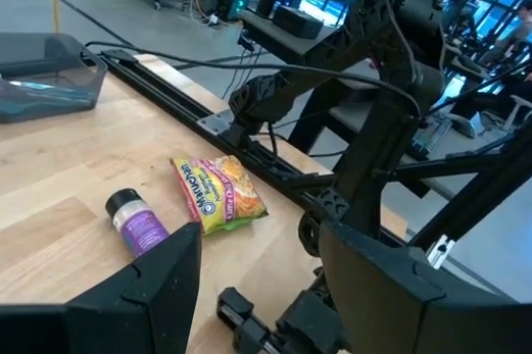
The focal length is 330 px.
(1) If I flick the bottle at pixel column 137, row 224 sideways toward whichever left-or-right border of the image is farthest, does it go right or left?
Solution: right
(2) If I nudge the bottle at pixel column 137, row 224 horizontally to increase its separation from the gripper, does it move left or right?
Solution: left
